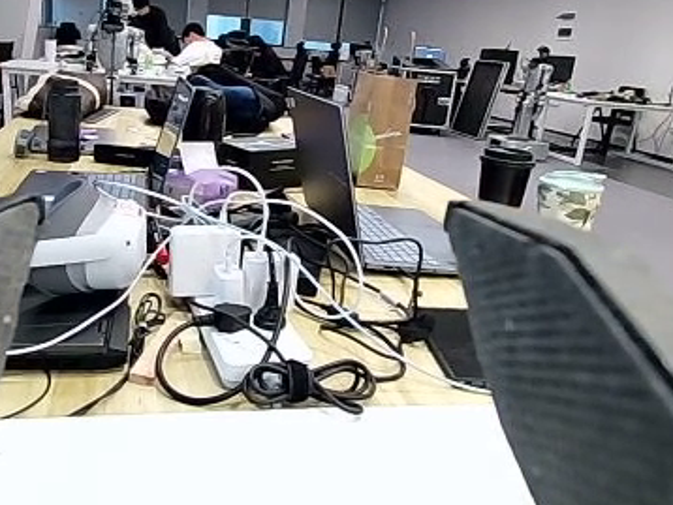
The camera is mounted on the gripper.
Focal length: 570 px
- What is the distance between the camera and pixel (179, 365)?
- approx. 557 mm
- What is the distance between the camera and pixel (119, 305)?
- approx. 601 mm
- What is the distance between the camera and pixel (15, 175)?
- approx. 1114 mm
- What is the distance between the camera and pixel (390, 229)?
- approx. 1098 mm
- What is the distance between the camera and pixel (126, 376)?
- approx. 522 mm
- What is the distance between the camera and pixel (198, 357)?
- approx. 577 mm
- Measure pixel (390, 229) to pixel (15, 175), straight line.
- approx. 785 mm
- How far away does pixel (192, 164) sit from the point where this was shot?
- approx. 1081 mm
